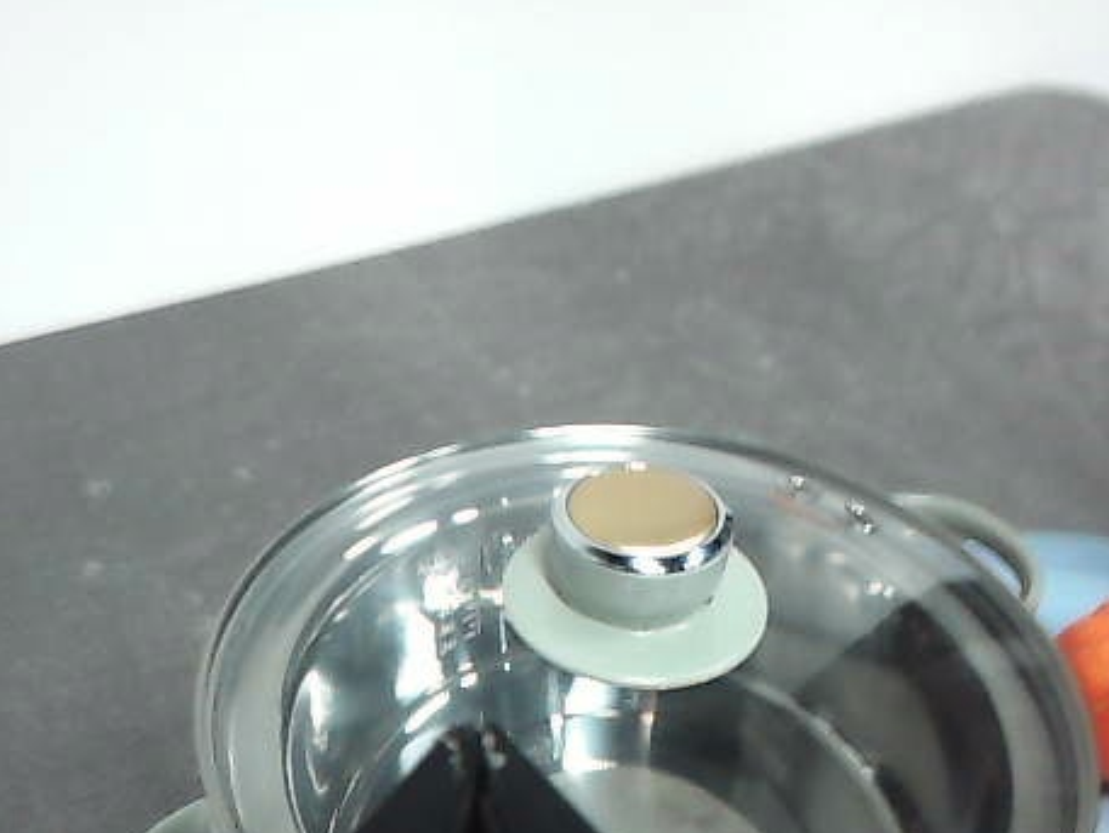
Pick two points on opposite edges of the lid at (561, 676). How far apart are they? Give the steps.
Actual size ≈ 23.9 cm
Edge pixels: (219, 635), (1089, 741)
Apparent size = √((1089 − 219)² + (741 − 635)²) = 876 px
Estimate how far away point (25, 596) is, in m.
0.550
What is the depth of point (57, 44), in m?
0.648
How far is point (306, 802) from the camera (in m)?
0.300
